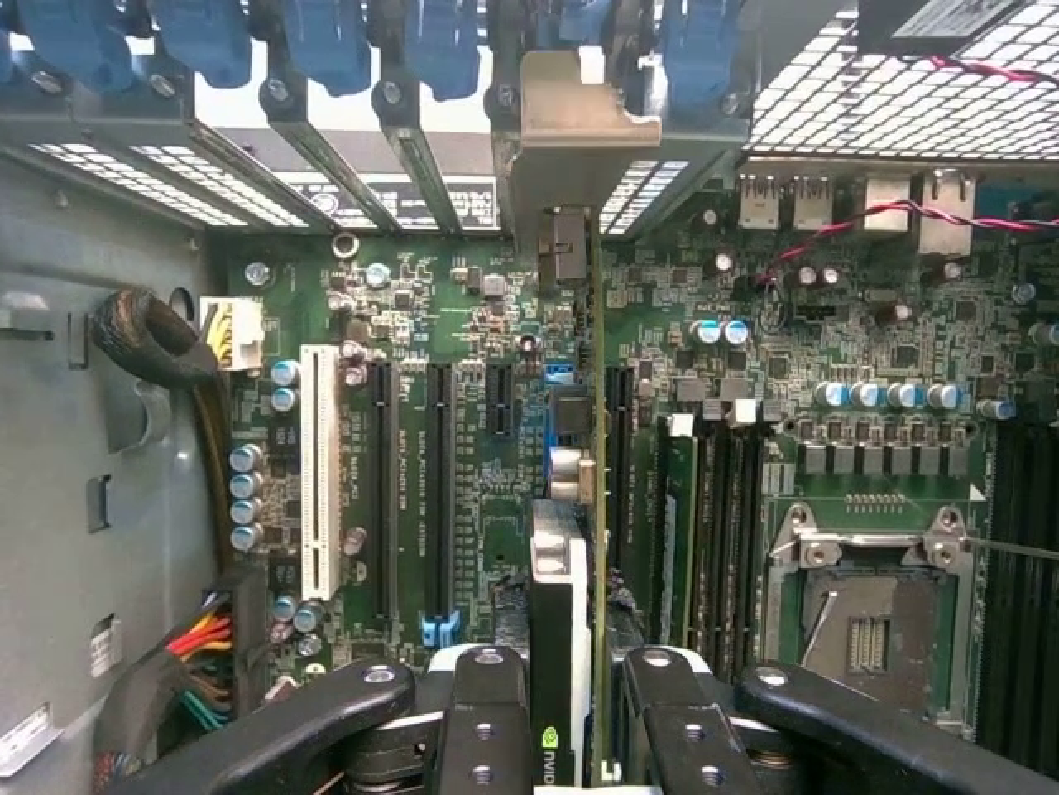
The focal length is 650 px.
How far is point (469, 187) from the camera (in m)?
0.17
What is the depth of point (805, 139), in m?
0.18
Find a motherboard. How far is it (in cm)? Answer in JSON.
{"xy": [806, 406], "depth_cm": 23.2}
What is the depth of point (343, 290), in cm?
22.7
